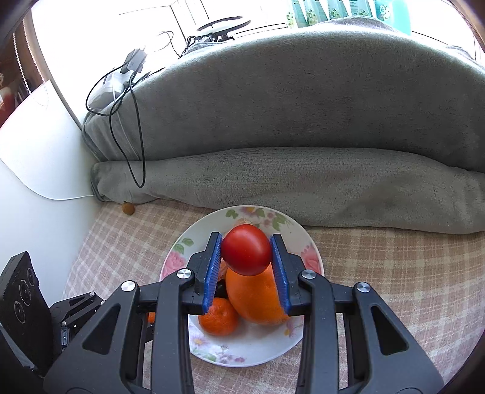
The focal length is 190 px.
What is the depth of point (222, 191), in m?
0.232
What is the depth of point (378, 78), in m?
0.108
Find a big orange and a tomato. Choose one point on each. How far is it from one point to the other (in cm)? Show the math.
Big orange: pixel (254, 301), depth ≈ 12.1 cm
Tomato: pixel (246, 253), depth ≈ 10.1 cm
Difference in the image plane ≈ 4.7 cm
Depth difference = 12.1 - 10.1 = 2.0 cm
Total distance = √(difference in the image plane² + depth difference²) = √(4.7² + 2.0²) = 5.1 cm
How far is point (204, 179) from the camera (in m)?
0.236
